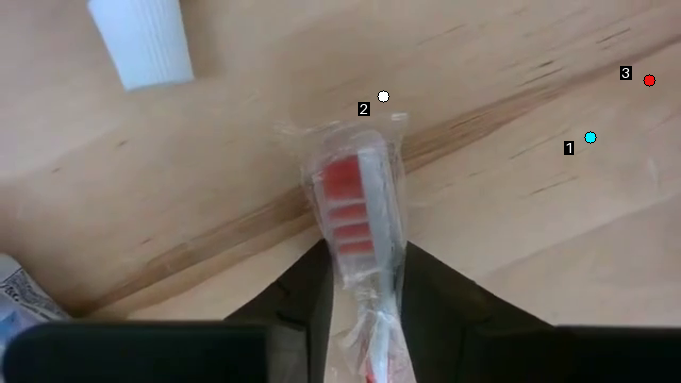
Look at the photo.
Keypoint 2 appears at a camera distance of 9.2cm.
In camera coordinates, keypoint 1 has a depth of 10.0cm.
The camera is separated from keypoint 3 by 9.5cm.
